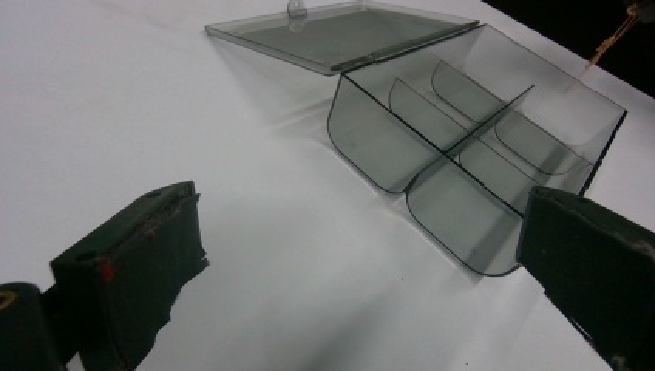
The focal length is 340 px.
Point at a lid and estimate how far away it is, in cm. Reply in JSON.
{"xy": [331, 39], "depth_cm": 28.1}
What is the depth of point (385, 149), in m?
0.170
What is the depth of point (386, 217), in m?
0.176
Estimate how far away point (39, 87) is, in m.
0.172
